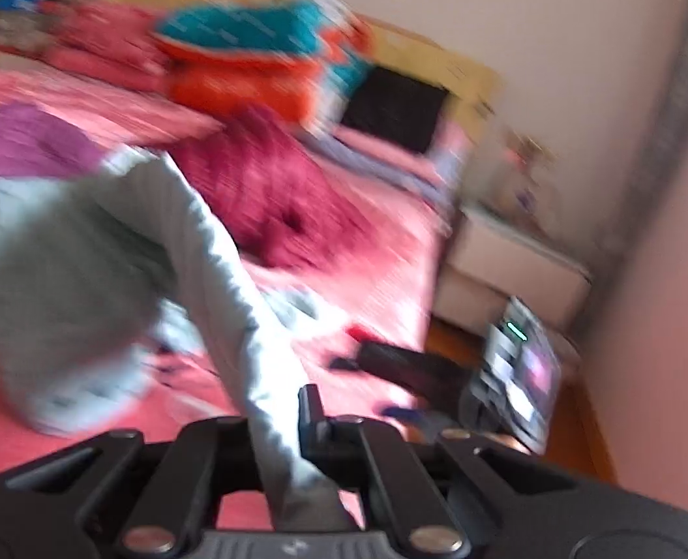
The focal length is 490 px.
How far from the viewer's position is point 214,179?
2.349 ft

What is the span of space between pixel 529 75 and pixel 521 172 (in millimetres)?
432

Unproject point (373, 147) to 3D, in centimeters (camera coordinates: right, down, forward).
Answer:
(10.5, -45.3, 163.9)

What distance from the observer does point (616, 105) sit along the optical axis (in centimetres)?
183.0

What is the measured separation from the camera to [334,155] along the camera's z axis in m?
1.659

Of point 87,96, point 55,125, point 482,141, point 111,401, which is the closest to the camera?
point 111,401

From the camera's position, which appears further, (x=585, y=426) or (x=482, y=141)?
(x=482, y=141)

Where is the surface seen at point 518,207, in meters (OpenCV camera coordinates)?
(0.772, -0.317, 2.049)

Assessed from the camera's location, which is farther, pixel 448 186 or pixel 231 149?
pixel 448 186

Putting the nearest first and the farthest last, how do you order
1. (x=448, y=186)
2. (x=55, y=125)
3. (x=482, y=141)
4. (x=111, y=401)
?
(x=111, y=401) < (x=55, y=125) < (x=448, y=186) < (x=482, y=141)

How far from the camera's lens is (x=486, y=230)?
1.707 metres

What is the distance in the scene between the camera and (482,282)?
1.778 meters

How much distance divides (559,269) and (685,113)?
0.847 metres

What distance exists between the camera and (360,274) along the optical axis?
0.844 meters

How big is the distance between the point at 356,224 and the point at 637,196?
142.6 centimetres

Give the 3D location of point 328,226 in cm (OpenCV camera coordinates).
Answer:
(-2.6, -9.1, 82.9)

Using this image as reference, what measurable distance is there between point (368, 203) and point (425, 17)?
43.73 inches

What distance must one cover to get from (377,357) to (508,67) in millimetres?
1902

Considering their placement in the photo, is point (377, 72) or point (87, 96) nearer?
point (87, 96)

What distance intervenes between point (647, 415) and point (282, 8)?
1.751 meters

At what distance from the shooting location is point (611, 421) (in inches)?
60.81

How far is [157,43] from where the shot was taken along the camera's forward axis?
5.121 feet

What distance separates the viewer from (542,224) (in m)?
2.060
